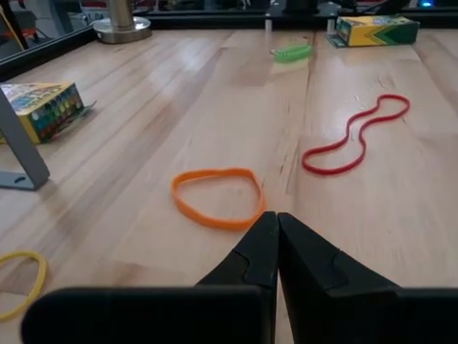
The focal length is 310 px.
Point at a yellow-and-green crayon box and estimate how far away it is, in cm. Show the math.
Position in the image: (371, 30)
Edge pixels: (336, 32), (418, 29)
Span in the image = sqrt((418 - 336)^2 + (32 - 29)^2) = 82 px
Real span ≈ 11.3 cm
Distance = focal length * real span / span in the image = 310 * 11.3 / 82 = 42.7 cm
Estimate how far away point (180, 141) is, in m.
0.256
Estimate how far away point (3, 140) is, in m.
0.265
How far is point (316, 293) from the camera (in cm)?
6.3
